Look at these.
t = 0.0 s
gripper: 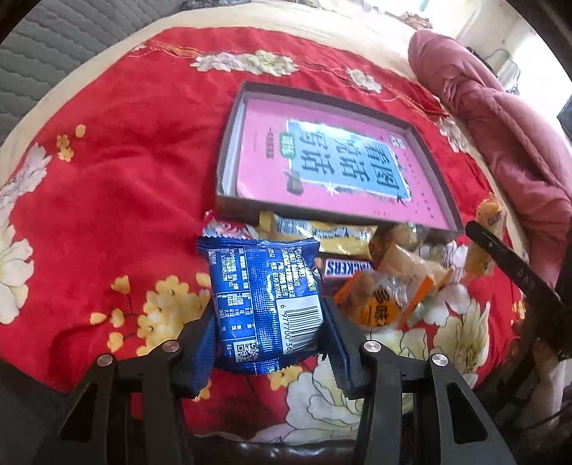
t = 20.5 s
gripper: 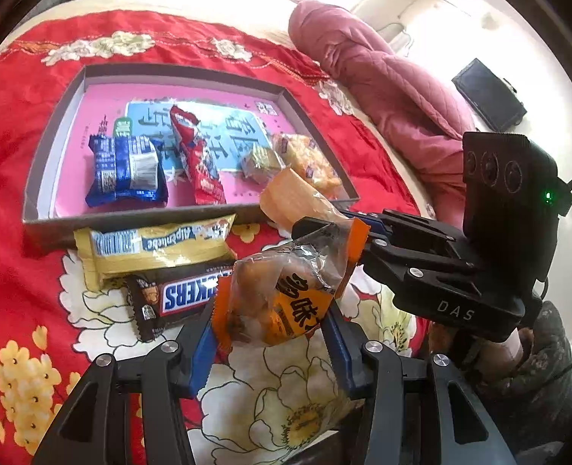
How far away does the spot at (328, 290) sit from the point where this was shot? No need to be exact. roughly 0.10 m
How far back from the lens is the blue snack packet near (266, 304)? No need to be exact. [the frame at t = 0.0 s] roughly 0.10 m
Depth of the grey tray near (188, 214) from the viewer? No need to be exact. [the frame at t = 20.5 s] roughly 0.14 m
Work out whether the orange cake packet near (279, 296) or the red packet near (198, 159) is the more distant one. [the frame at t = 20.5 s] the red packet
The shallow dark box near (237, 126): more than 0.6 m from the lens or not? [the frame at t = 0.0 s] no
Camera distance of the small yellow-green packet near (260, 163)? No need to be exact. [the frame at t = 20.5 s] roughly 0.20 m
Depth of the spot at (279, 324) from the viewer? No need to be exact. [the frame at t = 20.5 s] roughly 0.09 m
